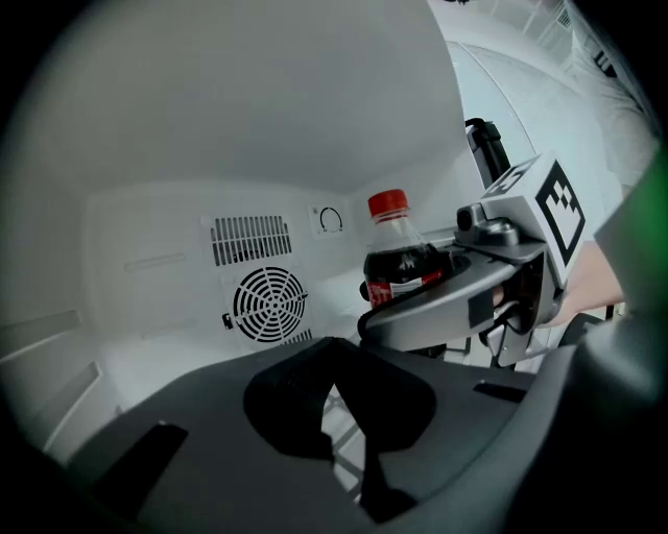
The actual distance between the round fan grille near (x=268, y=300) and the slotted vent near (x=248, y=239) is close to 6.8 centimeters.
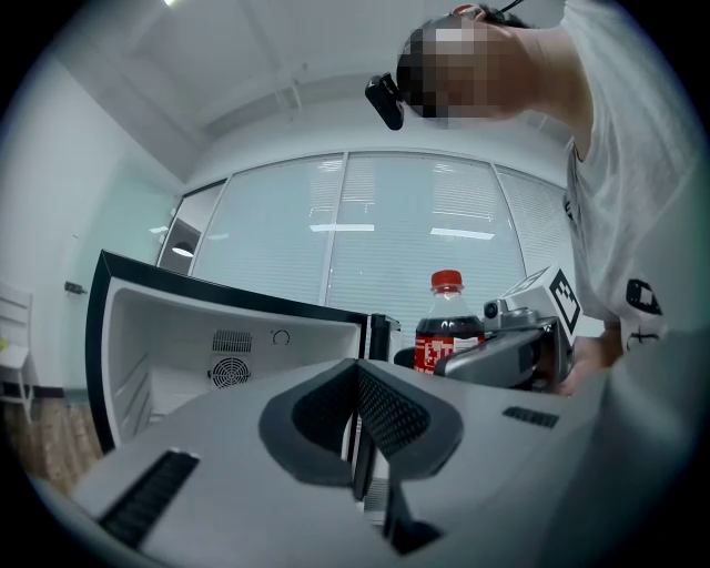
The actual distance between the point at (x=439, y=419) and the bottle near (x=446, y=332) is close to 7.7 centimeters.
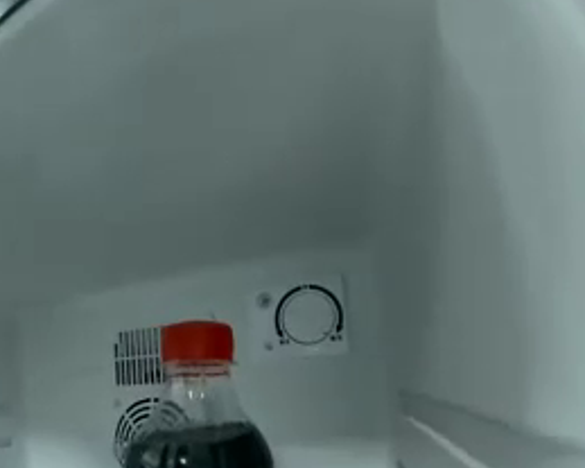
The actual distance between the point at (x=10, y=315) and the point at (x=337, y=322) is close to 30.8 centimeters.
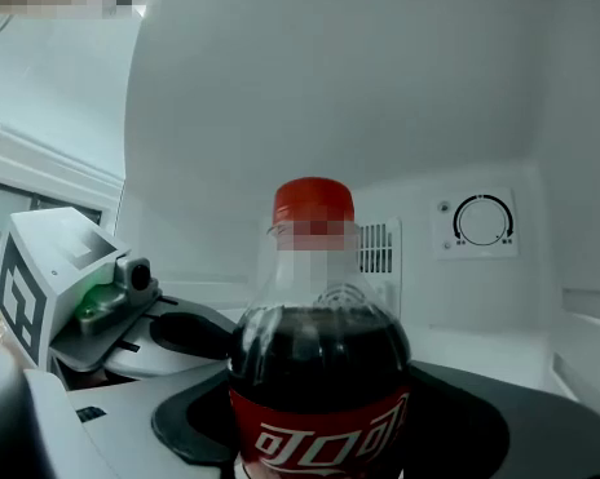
The actual distance between the point at (x=378, y=141) and the dial near (x=481, y=221) is close to 9.7 centimeters.
